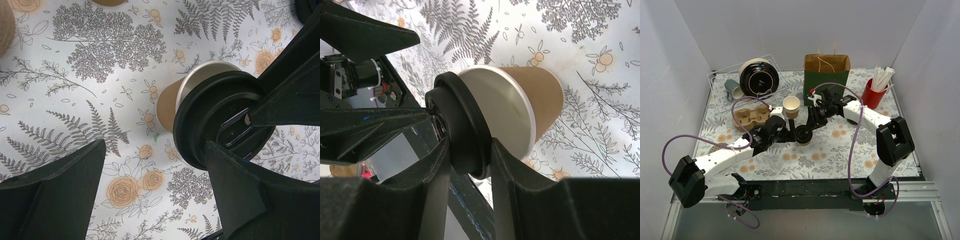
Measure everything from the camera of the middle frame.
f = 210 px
Along the direction of approach, how far does the cup located at column 536, row 99 lie ahead of the tips?

About 1 inch

The cup located at column 536, row 99 sits on which side of the fingers, left or right?

Right

